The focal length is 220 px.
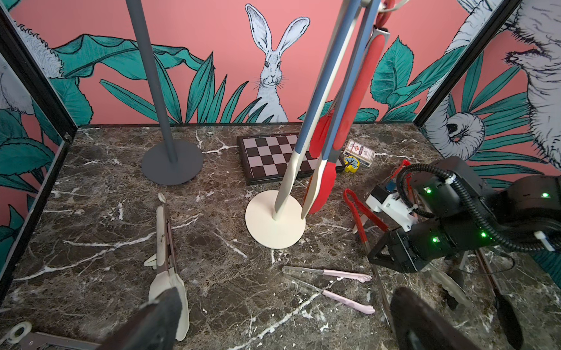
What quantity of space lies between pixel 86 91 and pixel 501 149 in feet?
3.88

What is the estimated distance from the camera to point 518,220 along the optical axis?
0.24 meters

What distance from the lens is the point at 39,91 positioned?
48.2 cm

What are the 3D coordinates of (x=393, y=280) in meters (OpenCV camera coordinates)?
(0.241, 0.212, 0.457)

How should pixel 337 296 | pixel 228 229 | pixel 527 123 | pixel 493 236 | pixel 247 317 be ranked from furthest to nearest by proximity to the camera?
1. pixel 527 123
2. pixel 228 229
3. pixel 337 296
4. pixel 247 317
5. pixel 493 236

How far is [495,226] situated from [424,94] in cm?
73.6

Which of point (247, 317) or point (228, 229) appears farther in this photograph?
point (228, 229)

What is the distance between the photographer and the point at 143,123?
627mm

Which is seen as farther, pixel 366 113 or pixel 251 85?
pixel 366 113

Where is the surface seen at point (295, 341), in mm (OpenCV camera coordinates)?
(25, 263, 363)

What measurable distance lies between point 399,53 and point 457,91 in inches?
11.71

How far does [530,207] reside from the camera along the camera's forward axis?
0.24 m

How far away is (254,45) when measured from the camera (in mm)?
559

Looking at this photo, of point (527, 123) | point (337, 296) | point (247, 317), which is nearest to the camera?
point (247, 317)

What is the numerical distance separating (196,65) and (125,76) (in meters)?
0.17

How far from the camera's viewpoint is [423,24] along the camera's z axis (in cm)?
63.4

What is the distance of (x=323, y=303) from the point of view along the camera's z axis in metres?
0.41

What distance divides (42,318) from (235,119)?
56.6 centimetres

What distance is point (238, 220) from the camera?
0.48 m

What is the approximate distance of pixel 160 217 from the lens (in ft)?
1.39

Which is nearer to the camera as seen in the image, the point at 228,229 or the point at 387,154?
the point at 228,229

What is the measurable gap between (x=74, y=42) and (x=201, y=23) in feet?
0.87

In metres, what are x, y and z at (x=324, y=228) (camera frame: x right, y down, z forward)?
(0.104, 0.117, 0.505)
